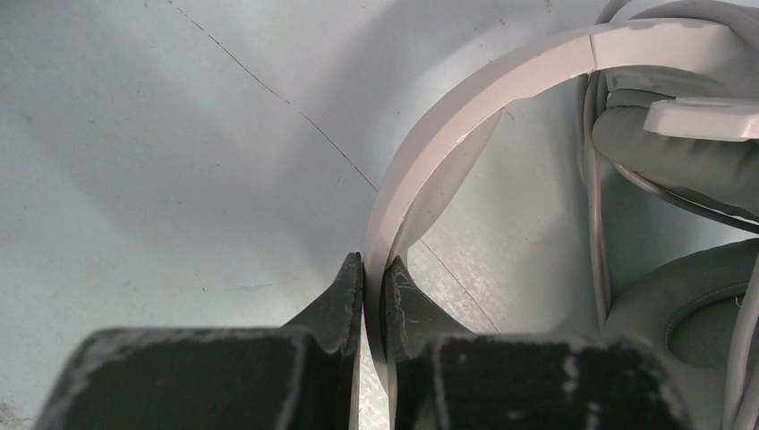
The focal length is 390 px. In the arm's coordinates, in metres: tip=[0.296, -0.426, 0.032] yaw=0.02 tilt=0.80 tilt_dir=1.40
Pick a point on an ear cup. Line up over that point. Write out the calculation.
Ear cup: pixel (704, 169)
Spot straight below the gripper: (367, 251)
Gap right in the image ~ 0.093 m
Gap up in the image ~ 0.035 m
Image right, in the arm's axes = (cos(yaw), sin(yaw)) = (cos(0.02), sin(0.02)) = (1.000, 0.020)
Image up, in the arm's axes = (-sin(yaw), cos(yaw)) = (-0.020, 1.000)
Move = gap right * image right + gap up * image up = 0.093 * (1.000, 0.020) + 0.035 * (-0.020, 1.000) = (0.092, 0.037) m
Target = tip + move = (0.296, -0.426) + (0.092, 0.037) = (0.388, -0.389) m
Distance to move = sqrt(0.092**2 + 0.037**2) = 0.099 m
Lined up before moving (within 0.02 m)? 0.099 >= 0.02, so no
